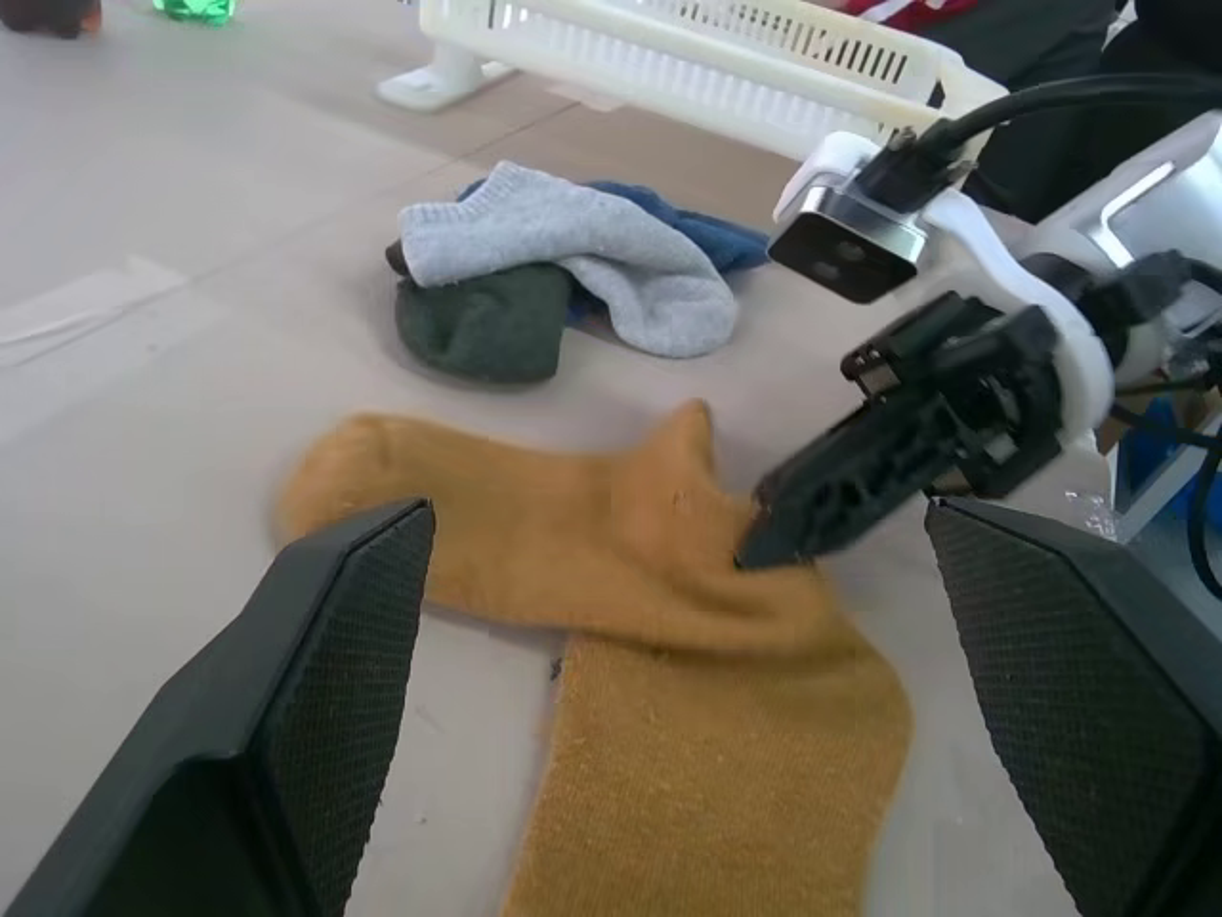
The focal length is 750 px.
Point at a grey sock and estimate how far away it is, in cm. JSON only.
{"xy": [669, 300], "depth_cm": 34.8}
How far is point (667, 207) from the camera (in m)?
0.423
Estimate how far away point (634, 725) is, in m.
0.193
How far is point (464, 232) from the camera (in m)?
0.297
